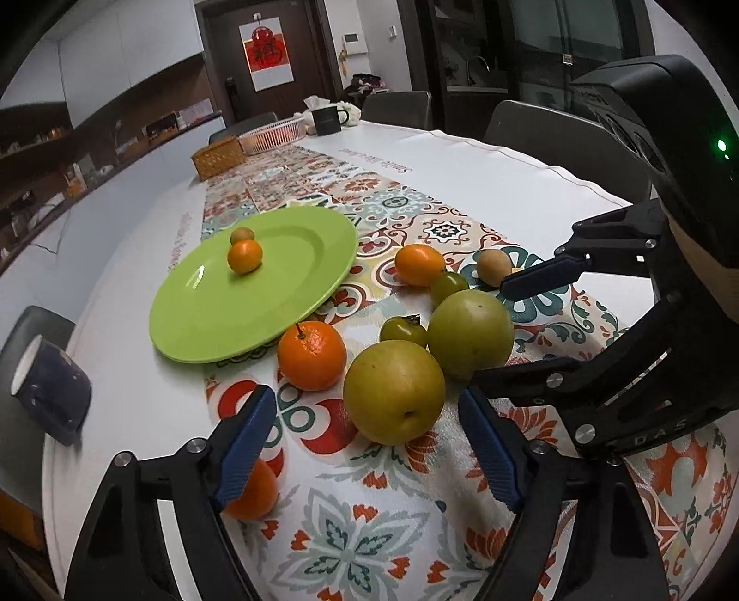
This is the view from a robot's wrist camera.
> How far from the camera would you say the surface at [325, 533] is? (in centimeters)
about 10.9 centimeters
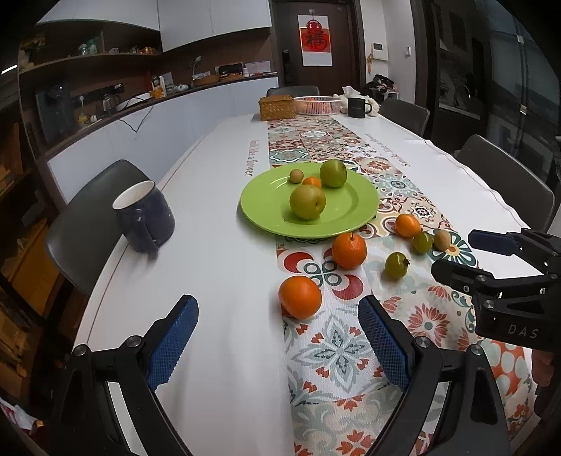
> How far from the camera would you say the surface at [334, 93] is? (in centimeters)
about 204.6 centimeters
